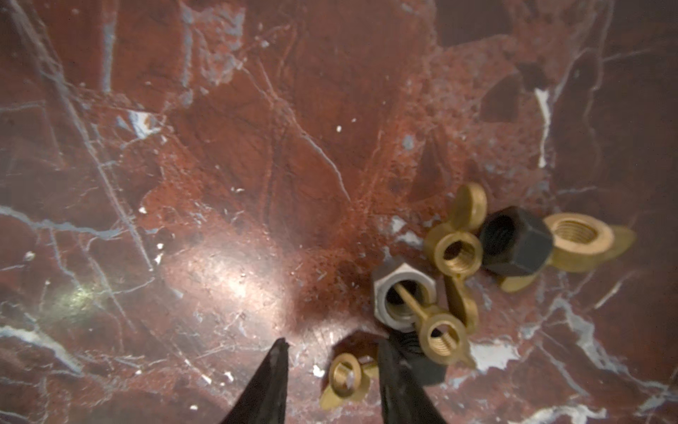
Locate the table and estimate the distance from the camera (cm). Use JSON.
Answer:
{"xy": [256, 147], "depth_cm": 9.4}

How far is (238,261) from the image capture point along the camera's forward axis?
0.103 m

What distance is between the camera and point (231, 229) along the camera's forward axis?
0.100 m

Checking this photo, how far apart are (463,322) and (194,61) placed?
0.437ft

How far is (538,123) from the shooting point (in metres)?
0.089

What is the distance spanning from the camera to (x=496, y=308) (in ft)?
0.335

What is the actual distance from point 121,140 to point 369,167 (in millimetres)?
100

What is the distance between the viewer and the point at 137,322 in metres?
0.109

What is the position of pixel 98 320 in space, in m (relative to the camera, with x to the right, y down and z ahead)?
(-0.108, 0.046, 0.110)

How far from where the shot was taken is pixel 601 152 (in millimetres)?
90

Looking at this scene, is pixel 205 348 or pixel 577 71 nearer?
pixel 577 71

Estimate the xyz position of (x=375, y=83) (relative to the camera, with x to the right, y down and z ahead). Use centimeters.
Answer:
(1.6, -4.5, 8.9)

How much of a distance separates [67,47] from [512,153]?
174 millimetres

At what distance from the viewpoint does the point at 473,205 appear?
0.250ft

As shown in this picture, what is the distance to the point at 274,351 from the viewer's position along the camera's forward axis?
85mm

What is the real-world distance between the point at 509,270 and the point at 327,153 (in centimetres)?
7.6

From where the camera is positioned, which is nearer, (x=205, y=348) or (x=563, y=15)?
(x=563, y=15)
